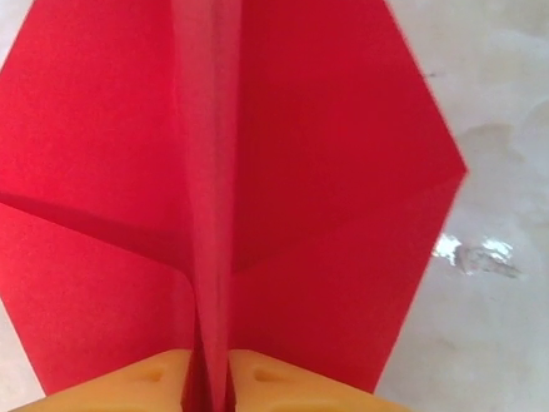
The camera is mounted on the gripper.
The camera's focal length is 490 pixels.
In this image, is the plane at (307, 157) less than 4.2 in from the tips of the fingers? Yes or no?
yes

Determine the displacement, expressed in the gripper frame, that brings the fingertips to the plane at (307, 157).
0.8 in right, 1.3 in up and 1.0 in forward

